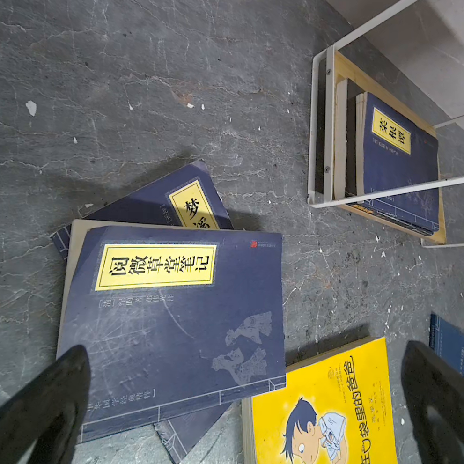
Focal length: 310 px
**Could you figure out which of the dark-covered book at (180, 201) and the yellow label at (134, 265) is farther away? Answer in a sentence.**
Of the dark-covered book at (180, 201) and the yellow label at (134, 265), the one with the larger depth is the dark-covered book.

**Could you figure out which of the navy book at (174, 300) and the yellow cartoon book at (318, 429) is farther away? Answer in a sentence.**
Of the navy book at (174, 300) and the yellow cartoon book at (318, 429), the one with the larger depth is the yellow cartoon book.

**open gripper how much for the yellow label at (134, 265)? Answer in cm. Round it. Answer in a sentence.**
The physical width of the yellow label at (134, 265) comes out to 3 centimeters.

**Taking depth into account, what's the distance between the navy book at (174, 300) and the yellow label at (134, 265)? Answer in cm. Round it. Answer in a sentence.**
distance from the navy book at (174, 300) to the yellow label at (134, 265) is roughly 5 centimeters

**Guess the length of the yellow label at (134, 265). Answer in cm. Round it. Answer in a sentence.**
The actual length of the yellow label at (134, 265) is close to 9 centimeters.

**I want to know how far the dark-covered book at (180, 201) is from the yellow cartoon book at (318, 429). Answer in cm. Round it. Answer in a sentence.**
The real-world distance between the dark-covered book at (180, 201) and the yellow cartoon book at (318, 429) is approximately 25 centimeters.

